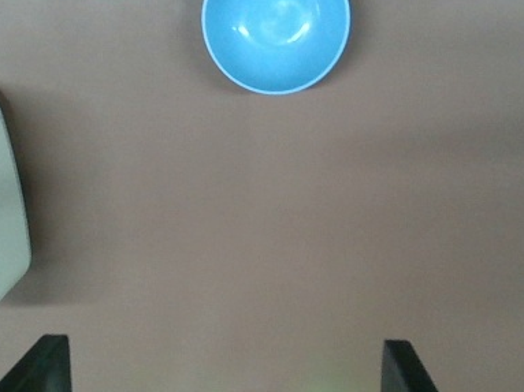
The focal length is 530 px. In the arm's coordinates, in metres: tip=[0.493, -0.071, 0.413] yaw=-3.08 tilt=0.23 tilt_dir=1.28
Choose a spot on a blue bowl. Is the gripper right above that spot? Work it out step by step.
Blue bowl: at (275, 12)
Spot straight below the gripper: (281, 110)
Gap right in the picture ≈ -0.005 m
Gap up in the picture ≈ 0.100 m
Picture right, in the arm's axes = (cos(yaw), sin(yaw)) = (cos(-3.08), sin(-3.08)) = (-0.998, -0.062)
Picture up, in the arm's axes = (-sin(yaw), cos(yaw)) = (0.062, -0.998)
Move = gap right * picture right + gap up * picture up = -0.005 * (-0.998, -0.062) + 0.100 * (0.062, -0.998) = (0.011, -0.099) m
New position = tip + move = (0.493, -0.071) + (0.011, -0.099) = (0.504, -0.170) m
Length of the move = sqrt(0.011^2 + (-0.099)^2) = 0.100 m
Lined up (within 0.02 m)? 0.100 >= 0.02, so no
